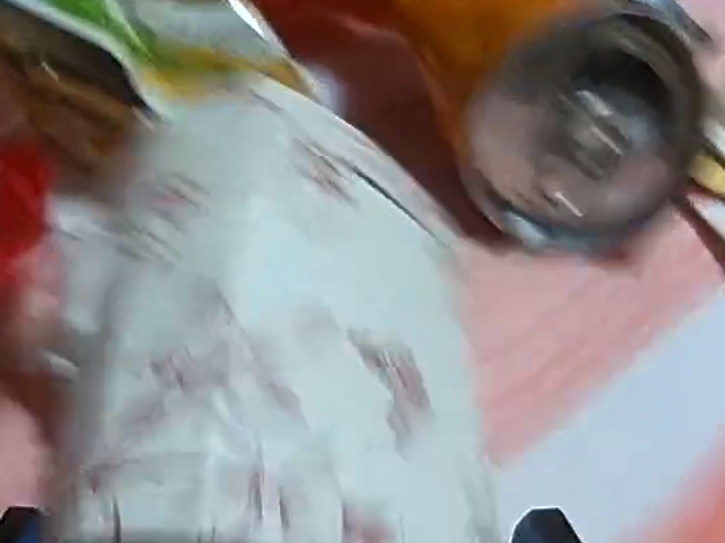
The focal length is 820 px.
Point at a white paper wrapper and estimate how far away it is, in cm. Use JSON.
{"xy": [272, 453], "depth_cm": 9.4}
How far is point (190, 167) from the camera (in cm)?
12.2
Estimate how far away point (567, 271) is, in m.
0.16
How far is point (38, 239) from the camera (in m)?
0.12
